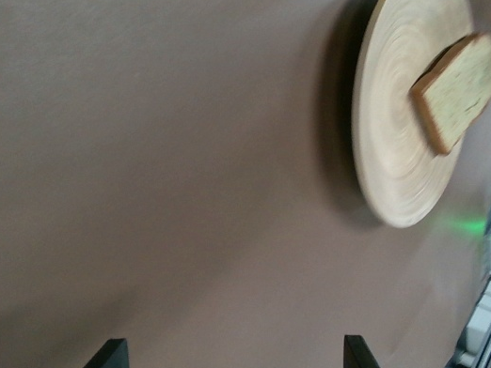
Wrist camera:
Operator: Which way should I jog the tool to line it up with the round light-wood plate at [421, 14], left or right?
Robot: right
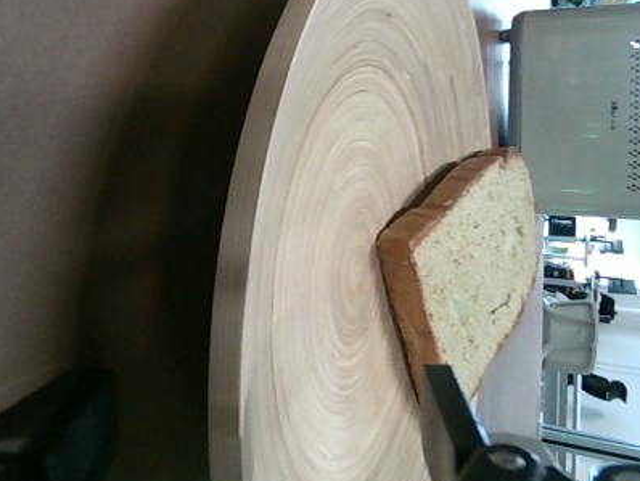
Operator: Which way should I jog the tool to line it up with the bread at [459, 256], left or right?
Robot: right
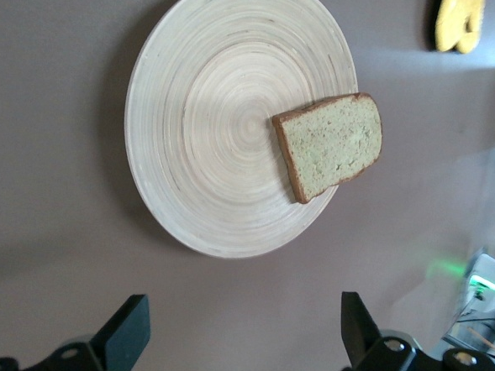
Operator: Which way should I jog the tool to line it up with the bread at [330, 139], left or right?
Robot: right
